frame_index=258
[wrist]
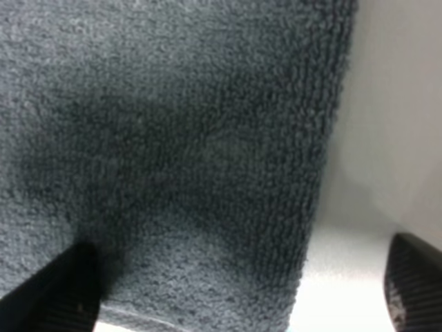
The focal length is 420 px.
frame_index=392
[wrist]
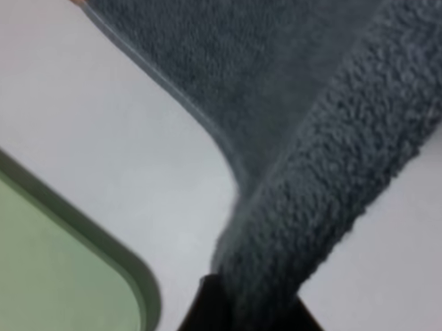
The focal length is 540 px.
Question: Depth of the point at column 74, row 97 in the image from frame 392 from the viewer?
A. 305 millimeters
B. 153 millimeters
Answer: A

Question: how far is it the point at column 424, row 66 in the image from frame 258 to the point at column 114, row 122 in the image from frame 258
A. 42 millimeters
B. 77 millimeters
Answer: B

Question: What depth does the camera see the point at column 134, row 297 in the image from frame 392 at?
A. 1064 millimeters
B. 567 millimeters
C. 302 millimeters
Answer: C

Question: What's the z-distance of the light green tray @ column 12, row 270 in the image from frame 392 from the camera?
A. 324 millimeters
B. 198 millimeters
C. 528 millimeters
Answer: A

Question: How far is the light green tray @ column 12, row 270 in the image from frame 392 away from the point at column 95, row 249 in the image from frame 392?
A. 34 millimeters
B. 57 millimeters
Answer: B

